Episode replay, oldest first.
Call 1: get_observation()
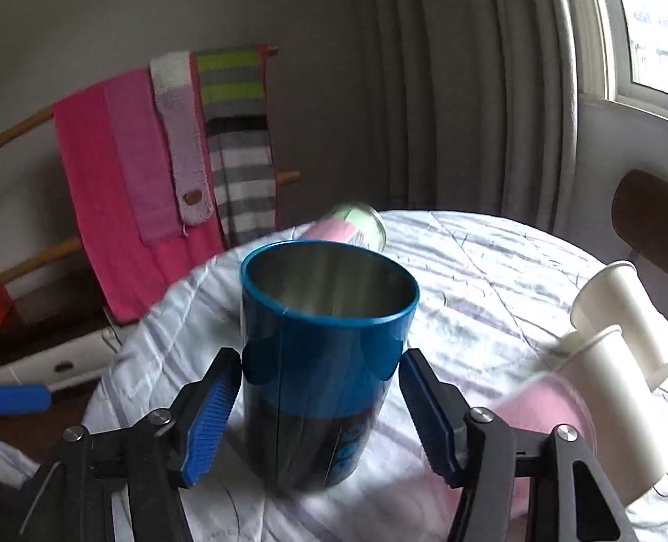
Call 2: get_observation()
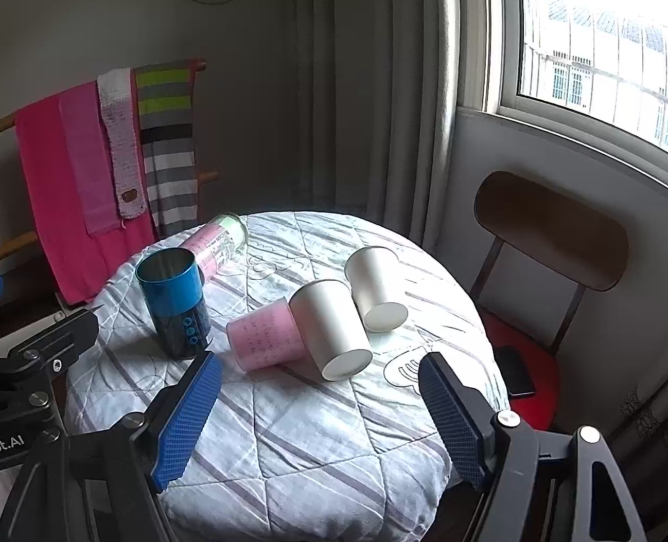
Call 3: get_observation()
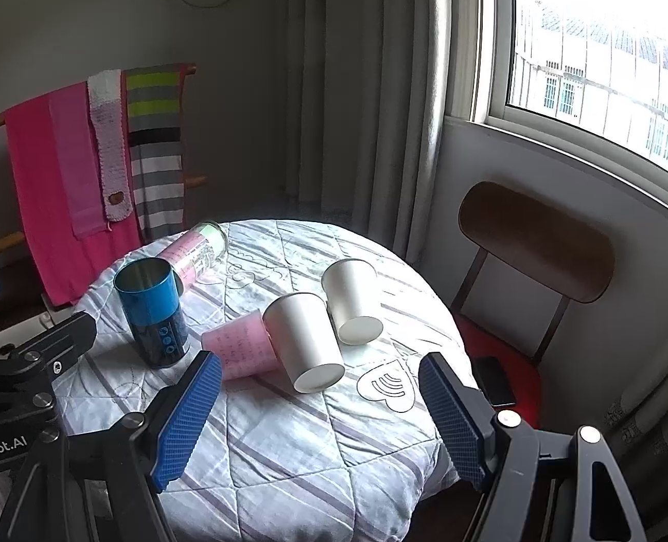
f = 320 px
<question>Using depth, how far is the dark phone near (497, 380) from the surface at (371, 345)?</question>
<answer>About 464 mm, straight-line.</answer>
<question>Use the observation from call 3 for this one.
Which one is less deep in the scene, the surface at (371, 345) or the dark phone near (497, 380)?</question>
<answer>The surface at (371, 345) is nearer.</answer>
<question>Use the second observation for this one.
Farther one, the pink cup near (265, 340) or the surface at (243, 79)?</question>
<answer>The surface at (243, 79) is the more distant one.</answer>
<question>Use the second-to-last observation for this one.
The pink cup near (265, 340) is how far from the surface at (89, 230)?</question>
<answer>I get 1042 mm.</answer>
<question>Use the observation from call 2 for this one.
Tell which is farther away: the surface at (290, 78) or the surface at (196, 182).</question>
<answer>Looks like the surface at (290, 78).</answer>
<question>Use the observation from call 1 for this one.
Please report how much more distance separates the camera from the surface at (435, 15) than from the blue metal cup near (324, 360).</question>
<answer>620 mm farther.</answer>
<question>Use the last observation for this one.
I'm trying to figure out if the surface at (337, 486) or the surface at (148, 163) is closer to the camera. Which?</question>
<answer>The surface at (337, 486).</answer>
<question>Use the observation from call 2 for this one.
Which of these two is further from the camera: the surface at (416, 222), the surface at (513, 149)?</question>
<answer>I think the surface at (416, 222).</answer>
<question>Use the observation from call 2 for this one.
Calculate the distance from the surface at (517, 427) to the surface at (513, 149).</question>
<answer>About 871 mm.</answer>
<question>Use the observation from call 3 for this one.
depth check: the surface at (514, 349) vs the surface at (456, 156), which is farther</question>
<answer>My answer is the surface at (456, 156).</answer>
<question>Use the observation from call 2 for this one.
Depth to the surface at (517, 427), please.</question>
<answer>It's roughly 70 mm from the lens.</answer>
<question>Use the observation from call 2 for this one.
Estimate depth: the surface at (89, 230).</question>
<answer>Maybe 894 mm.</answer>
